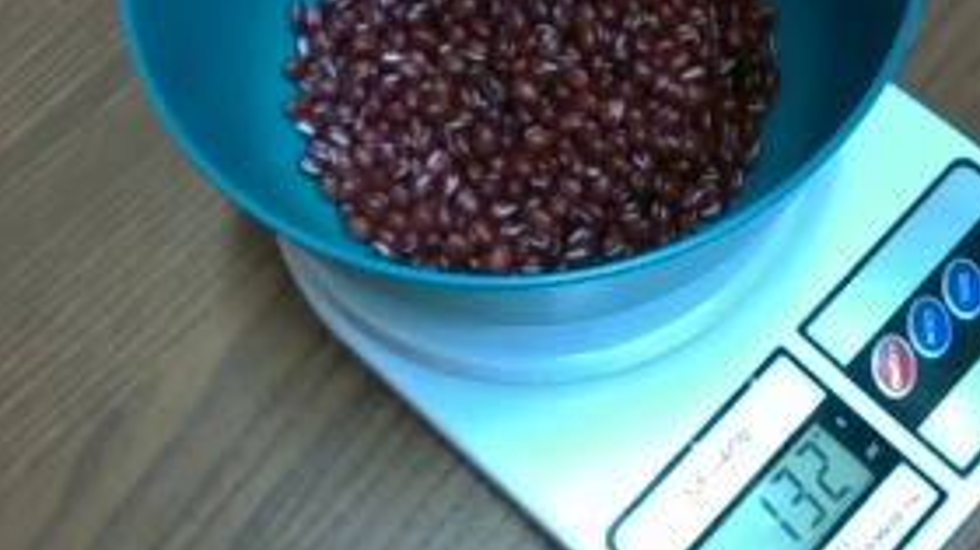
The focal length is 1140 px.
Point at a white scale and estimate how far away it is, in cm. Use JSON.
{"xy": [754, 432], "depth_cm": 28.1}
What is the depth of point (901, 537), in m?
0.277
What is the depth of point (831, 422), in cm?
28.2
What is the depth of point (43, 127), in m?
0.343
